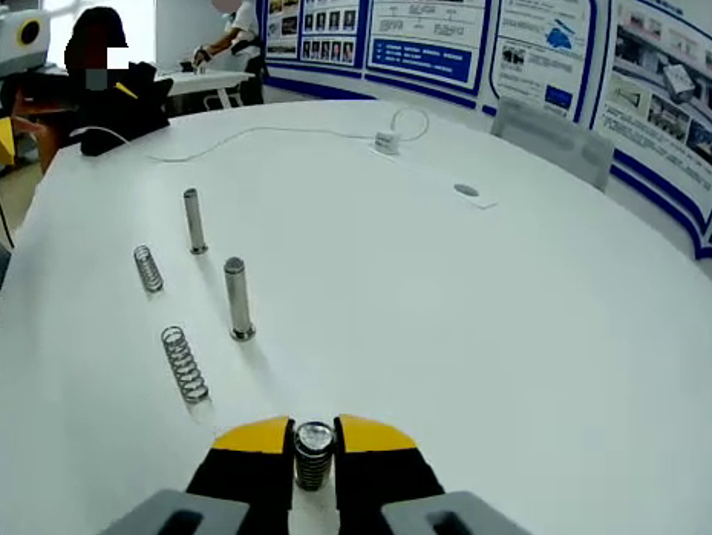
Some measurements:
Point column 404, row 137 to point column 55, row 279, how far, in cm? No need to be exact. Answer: 68 cm.
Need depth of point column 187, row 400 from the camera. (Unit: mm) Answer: 153 mm.
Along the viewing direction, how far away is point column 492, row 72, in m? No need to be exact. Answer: 1.77 m.
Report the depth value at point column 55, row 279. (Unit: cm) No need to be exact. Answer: 20 cm.
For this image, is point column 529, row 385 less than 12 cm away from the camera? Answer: No.
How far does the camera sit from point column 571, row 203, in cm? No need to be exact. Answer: 54 cm.
